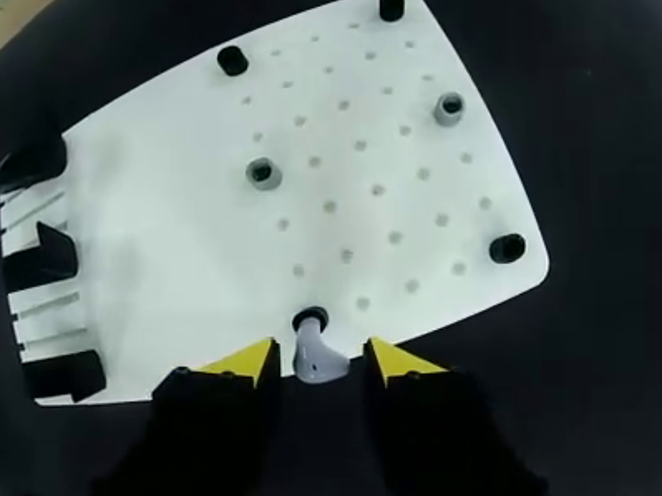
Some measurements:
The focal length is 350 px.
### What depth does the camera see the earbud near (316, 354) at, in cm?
Around 10.4 cm.

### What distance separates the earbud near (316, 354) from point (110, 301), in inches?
Around 4.4 in.

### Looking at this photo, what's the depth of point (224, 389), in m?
Around 0.080 m.

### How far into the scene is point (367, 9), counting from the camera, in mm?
Around 142 mm.

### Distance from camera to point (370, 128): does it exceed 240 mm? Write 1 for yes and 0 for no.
0

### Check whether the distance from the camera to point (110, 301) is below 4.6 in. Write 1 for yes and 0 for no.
0

